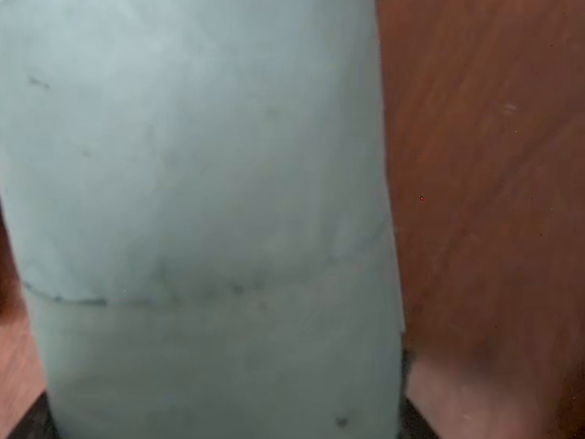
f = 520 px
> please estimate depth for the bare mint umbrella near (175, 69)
around 62 millimeters
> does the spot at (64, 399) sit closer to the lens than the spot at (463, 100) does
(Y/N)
Y
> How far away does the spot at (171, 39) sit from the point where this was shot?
around 61 millimeters
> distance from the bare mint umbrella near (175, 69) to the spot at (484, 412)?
around 102 millimeters
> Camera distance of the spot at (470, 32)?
around 105 millimeters
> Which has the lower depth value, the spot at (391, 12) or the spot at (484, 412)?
the spot at (391, 12)
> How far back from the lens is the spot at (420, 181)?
around 114 millimeters
